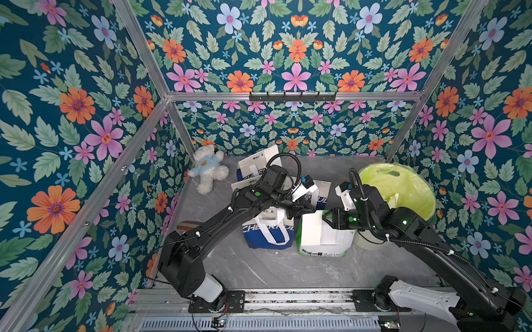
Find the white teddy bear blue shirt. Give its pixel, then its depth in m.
(208, 166), 1.078 m
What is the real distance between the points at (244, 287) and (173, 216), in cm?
52.5
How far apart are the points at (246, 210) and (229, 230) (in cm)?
6.5
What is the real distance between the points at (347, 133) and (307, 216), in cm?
63.6
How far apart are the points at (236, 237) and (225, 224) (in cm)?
45.5
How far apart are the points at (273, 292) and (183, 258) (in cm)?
48.9
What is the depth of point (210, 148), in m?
1.153
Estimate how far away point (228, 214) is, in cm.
50.0
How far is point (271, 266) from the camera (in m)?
0.846
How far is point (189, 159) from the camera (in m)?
1.223
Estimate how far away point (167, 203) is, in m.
1.001
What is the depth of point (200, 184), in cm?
101.4
